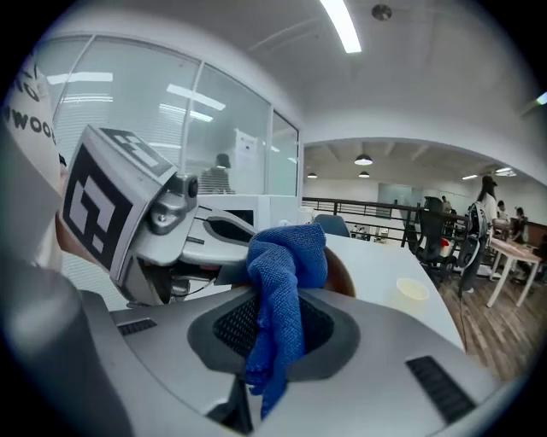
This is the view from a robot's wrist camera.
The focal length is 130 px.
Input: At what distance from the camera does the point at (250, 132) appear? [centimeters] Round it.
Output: Looks like 130 cm.
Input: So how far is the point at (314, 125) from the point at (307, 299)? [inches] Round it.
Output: Around 110 in, point to point.
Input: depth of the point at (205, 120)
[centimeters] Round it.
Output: Roughly 88 cm.
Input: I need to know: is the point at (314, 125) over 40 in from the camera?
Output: Yes.
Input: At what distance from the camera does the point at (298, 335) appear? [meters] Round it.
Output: The camera is 0.07 m from the point at (298, 335).
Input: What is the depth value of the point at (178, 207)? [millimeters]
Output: 78 mm or so.
